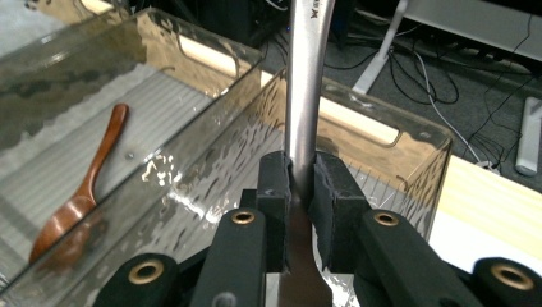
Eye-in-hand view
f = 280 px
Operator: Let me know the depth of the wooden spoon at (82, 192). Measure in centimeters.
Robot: 23.6
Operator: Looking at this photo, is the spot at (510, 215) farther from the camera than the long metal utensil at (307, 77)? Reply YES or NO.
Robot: YES
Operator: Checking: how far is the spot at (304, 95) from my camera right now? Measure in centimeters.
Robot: 8.9
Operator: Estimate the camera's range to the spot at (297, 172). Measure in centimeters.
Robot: 9.5
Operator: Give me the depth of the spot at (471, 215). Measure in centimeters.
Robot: 27.8
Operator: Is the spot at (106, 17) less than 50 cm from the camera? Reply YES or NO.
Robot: YES
